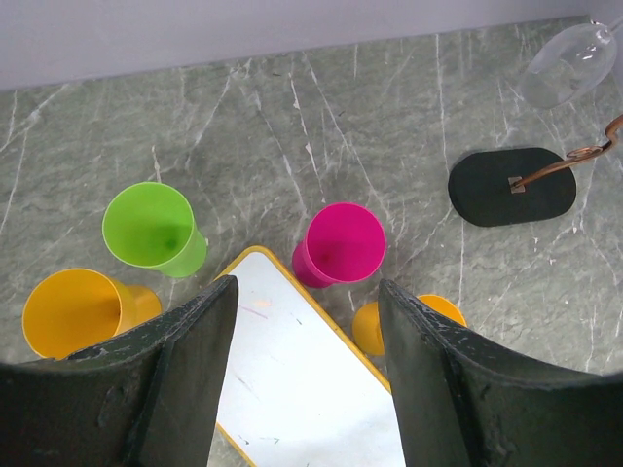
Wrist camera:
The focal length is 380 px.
### What is the Euclidean distance from the gripper fingertips to the whiteboard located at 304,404 (centimetres)? Format: JSON
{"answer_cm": 32.2}

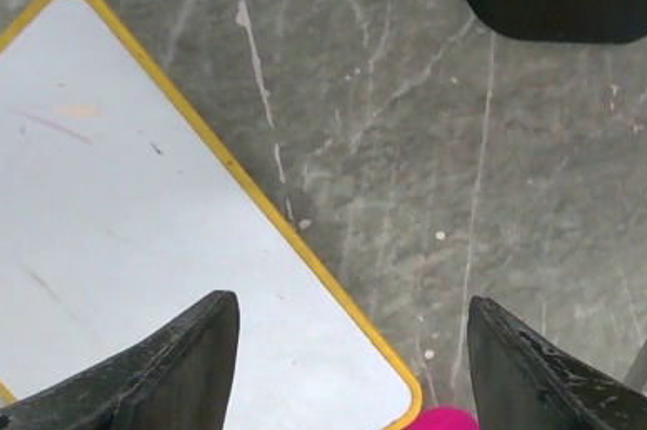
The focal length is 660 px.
### What is the Euclidean distance from the gripper fingertips to the whiteboard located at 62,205 (centimetres)? Format: JSON
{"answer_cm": 26.5}

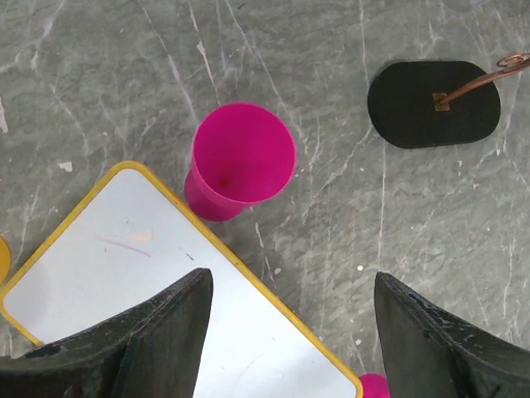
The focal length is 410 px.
### What is the Euclidean distance from the gripper fingertips to the whiteboard located at 270,386 (centimetres)? Format: JSON
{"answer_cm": 26.0}

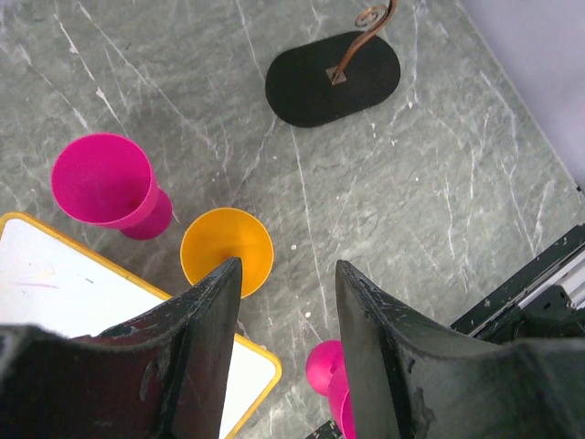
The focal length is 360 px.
### What is the Euclidean distance from the gripper fingertips to the whiteboard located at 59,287 (centimetres)? Format: JSON
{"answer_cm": 29.6}

